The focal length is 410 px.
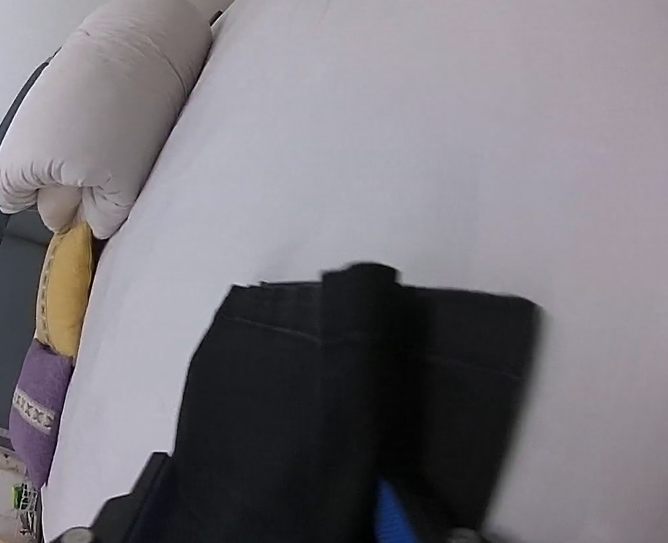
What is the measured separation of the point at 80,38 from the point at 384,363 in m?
1.134

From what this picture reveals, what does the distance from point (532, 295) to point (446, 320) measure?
0.102ft

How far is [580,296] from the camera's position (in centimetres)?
11.1

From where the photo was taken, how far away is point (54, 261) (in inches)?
46.49

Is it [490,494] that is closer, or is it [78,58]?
[490,494]

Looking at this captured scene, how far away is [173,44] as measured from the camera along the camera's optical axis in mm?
919

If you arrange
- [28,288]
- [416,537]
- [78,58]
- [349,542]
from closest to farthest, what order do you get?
[416,537], [349,542], [78,58], [28,288]

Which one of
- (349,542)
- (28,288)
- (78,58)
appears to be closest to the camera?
(349,542)

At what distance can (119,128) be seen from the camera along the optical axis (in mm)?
828

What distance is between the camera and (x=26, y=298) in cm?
175.6

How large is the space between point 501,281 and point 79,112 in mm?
974

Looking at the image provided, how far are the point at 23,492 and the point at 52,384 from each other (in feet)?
4.042

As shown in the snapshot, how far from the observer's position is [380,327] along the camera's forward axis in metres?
0.127

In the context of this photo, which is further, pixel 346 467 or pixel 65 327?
pixel 65 327

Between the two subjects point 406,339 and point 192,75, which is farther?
point 192,75

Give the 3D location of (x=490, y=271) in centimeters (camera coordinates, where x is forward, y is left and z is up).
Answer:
(14.2, -5.7, 0.2)

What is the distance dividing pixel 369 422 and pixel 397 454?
1.4 cm

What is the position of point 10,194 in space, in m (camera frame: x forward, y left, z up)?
(0.793, 0.791, 0.243)

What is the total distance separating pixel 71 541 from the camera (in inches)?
2.20

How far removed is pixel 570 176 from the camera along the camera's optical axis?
0.421 feet

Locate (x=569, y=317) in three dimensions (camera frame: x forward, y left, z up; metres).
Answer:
(0.111, -0.073, -0.010)

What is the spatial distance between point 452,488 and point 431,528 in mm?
34

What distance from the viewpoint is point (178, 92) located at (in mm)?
927
